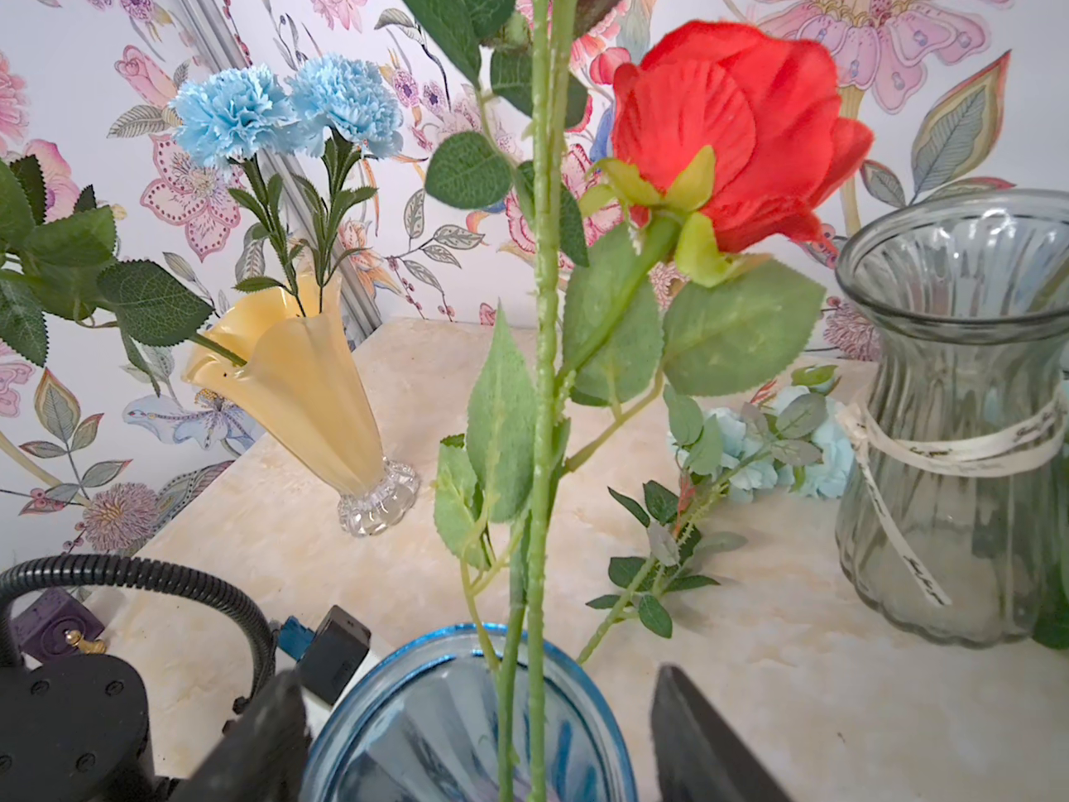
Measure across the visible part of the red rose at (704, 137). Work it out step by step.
Actual size ≈ 7.6 cm
Edge pixels: (611, 137), (873, 137)
Size in pixels = 873 - 611 = 262 px
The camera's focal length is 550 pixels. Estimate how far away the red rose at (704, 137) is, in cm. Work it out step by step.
Distance = focal length × actual size / size in pixels = 550 × 7.6 / 262 = 16.0 cm
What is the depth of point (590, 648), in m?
0.392
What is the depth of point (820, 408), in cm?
39.3
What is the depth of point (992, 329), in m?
0.203
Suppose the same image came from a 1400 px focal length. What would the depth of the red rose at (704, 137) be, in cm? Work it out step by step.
Distance = focal length × actual size / size in pixels = 1400 × 7.6 / 262 = 40.6 cm
